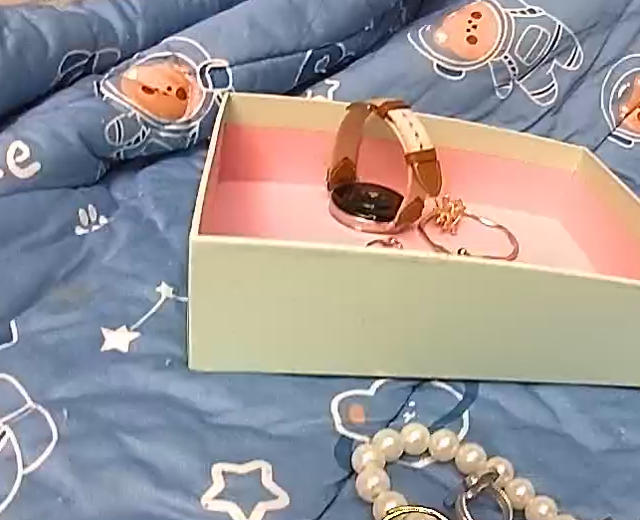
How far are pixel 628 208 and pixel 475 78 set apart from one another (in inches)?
5.74

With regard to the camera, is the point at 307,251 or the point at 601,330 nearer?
the point at 307,251

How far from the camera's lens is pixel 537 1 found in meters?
0.366

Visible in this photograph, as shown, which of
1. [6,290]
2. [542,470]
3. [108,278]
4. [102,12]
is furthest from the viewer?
[102,12]

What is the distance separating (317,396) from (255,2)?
0.249 metres

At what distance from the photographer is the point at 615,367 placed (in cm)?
20.9

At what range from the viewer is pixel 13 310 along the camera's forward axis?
0.636ft

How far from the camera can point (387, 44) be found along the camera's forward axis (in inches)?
15.14

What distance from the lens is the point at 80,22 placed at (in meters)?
0.282

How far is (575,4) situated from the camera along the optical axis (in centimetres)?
36.4

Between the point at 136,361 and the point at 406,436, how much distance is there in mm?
88

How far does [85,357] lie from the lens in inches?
7.24

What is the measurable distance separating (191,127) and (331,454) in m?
0.207

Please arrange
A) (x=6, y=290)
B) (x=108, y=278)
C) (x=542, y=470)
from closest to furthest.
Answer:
(x=542, y=470) < (x=6, y=290) < (x=108, y=278)

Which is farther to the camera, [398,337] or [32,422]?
[398,337]

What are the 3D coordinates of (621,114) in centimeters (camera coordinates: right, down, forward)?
(21.0, -11.6, 39.8)

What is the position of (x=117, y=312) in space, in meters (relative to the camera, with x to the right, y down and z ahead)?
(-0.071, 0.015, 0.206)

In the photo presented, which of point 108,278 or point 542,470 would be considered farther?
point 108,278

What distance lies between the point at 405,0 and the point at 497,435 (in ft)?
1.079

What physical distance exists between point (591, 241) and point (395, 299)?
0.171 meters

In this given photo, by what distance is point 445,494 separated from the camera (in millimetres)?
162

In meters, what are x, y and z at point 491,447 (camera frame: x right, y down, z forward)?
(0.054, 0.059, 0.182)

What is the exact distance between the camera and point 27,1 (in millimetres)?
472
